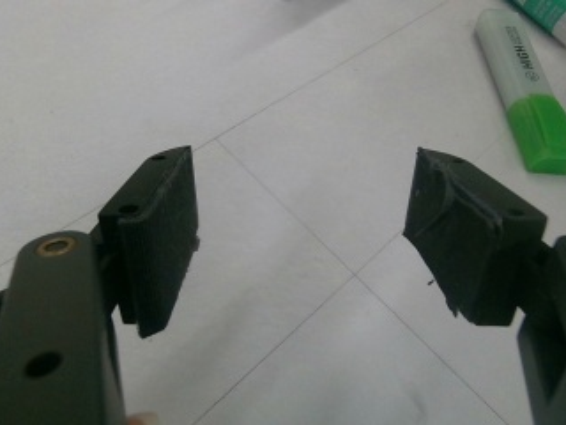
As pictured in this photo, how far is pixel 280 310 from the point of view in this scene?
146mm

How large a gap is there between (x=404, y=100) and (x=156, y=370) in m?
0.18

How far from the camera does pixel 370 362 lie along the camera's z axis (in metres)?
0.14

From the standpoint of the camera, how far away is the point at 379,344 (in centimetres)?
14.2

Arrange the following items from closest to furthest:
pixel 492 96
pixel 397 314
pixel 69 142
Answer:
1. pixel 397 314
2. pixel 69 142
3. pixel 492 96

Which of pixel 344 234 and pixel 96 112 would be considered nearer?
pixel 344 234

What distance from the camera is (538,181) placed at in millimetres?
189

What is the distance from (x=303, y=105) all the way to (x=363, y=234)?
3.13 inches

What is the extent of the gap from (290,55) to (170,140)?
3.55 inches

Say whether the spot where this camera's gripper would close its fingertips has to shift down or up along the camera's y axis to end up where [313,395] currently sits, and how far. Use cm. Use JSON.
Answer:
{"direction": "down", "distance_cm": 6.7}

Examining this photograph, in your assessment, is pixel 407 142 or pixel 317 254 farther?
pixel 407 142

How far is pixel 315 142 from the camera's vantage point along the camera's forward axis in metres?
0.19

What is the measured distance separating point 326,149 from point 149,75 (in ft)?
0.34

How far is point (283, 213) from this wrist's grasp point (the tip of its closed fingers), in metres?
0.06

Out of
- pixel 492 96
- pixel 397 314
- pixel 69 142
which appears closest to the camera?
pixel 397 314

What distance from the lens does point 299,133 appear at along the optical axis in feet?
0.63

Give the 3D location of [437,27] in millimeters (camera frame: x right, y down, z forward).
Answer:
(100, -120, 249)

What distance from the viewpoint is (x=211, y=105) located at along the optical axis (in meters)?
0.20

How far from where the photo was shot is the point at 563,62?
240mm

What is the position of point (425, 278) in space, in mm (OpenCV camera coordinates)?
(58, 27, 157)

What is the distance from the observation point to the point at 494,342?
0.15 m

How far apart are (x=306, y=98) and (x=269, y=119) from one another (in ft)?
0.08

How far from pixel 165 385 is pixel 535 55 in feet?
0.82

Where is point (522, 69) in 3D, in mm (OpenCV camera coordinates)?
(131, -78, 210)

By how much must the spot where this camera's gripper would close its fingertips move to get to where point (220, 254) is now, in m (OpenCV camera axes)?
(-0.029, 0.021, 0.048)

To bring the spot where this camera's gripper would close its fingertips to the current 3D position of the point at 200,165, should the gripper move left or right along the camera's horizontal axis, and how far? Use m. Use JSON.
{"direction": "left", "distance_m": 0.041}

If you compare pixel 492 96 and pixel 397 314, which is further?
pixel 492 96
